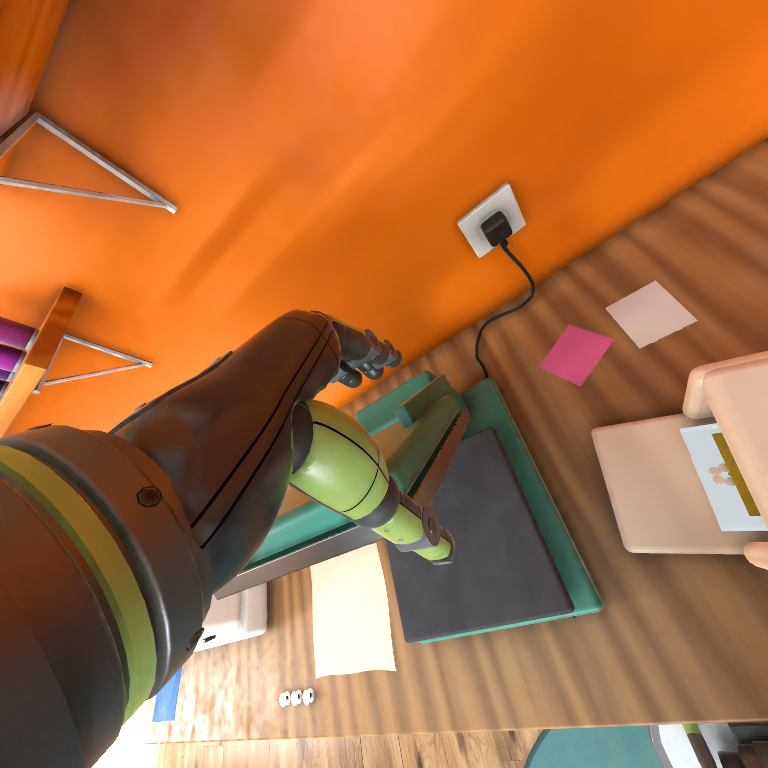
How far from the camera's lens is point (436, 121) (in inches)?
15.09

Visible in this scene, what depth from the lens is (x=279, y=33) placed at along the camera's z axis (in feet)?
0.99

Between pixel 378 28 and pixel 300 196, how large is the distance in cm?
17.9

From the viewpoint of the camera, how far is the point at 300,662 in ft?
2.19

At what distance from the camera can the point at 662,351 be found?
0.47m

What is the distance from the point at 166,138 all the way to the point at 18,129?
114 millimetres

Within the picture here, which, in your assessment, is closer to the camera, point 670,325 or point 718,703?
point 718,703

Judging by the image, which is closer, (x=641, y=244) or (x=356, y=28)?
(x=356, y=28)

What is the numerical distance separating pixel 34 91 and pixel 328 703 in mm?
935

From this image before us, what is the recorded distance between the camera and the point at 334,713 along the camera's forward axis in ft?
1.93

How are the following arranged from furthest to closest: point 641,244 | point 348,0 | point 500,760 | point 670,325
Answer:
point 500,760 > point 641,244 > point 670,325 > point 348,0

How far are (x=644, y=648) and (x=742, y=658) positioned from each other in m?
0.09

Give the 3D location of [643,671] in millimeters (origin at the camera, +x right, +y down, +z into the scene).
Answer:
(304, 336, 380)

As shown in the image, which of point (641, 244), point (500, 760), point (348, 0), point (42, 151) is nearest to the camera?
point (348, 0)

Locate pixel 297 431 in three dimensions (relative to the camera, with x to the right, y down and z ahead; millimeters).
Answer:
(-25, 14, 95)

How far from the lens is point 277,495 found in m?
0.08

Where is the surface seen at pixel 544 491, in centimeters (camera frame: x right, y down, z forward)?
(23.5, 15.8, 47.6)

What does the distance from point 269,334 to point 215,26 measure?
366mm

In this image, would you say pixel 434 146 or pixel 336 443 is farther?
pixel 434 146

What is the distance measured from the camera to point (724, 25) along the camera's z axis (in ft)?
1.20

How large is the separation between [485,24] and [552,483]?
0.57 meters

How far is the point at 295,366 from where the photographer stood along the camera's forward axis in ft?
0.34

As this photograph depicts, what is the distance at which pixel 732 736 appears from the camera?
2.043 ft
